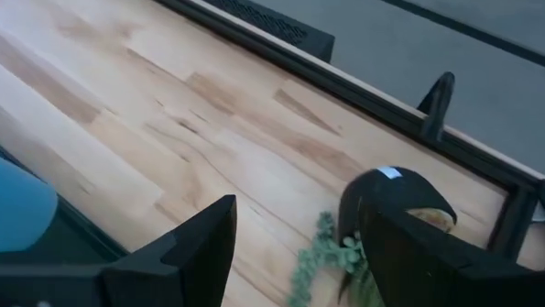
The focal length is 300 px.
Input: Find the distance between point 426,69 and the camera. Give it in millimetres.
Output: 1670 millimetres
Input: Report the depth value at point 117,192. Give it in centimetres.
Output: 35.1 centimetres
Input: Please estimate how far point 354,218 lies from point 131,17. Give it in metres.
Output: 0.479 metres
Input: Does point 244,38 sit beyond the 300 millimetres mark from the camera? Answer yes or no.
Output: Yes
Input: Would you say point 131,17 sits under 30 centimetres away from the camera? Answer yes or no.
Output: No
